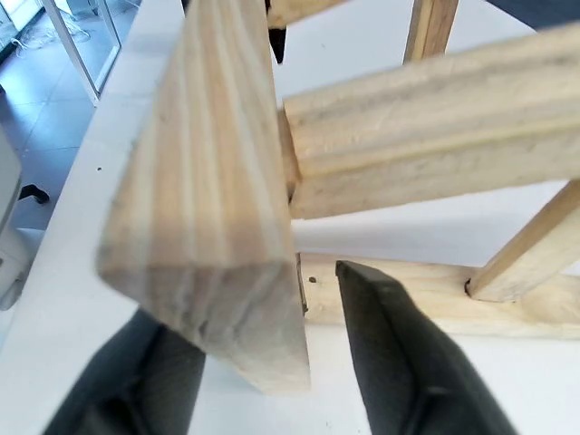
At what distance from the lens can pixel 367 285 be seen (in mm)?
74

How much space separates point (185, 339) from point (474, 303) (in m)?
0.148

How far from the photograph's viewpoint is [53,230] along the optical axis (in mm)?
202

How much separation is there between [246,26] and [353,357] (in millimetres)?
95

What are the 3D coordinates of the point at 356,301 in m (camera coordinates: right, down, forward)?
(0.020, 0.019, 0.081)

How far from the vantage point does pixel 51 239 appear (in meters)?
0.199

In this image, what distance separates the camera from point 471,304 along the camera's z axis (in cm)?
14.7

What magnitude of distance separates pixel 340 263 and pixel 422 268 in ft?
0.261

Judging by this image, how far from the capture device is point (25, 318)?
0.555ft

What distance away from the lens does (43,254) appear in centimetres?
19.3

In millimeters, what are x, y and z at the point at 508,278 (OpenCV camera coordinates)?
(104, 19, 129)

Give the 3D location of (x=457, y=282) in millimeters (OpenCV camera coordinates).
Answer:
(93, 25, 152)

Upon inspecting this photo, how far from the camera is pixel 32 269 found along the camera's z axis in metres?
0.187

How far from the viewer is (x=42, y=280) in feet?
0.600

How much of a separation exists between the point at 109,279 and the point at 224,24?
58 mm

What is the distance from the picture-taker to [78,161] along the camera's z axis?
0.776ft

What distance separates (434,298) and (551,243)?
5.6 centimetres
